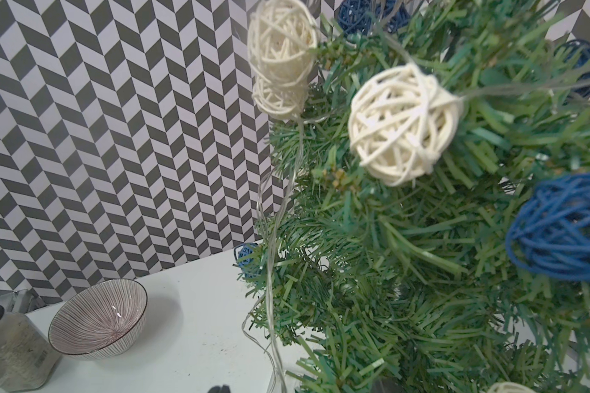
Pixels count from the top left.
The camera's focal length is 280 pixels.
If this photo were flipped upside down, would the blue ball at (587, 226) appear above the jar?
[A] yes
[B] no
-> [B] no
Suppose both were swapped for identical balls at the same spots. Which ball would appear larger, the jar or the white ball at (406, 113)?
[A] the jar
[B] the white ball
-> [B] the white ball
To move the white ball at (406, 113) onto the spot of the jar by the shortest path, which way does it go in the image, left or right?
[A] left
[B] right
-> [A] left
Which one could be packed into the other's tight-fitting case, the white ball at (406, 113) or the striped bowl at (96, 324)?
[A] the striped bowl
[B] the white ball
-> [B] the white ball
Is the arm less likely to bump nearby things while moving the white ball at (406, 113) than while moving the jar?
[A] yes
[B] no
-> [A] yes
Suppose the picture is reflected across a vertical line. Would the white ball at (406, 113) then sit to the right or left of the blue ball at (587, 226)?
[A] right
[B] left
-> [A] right
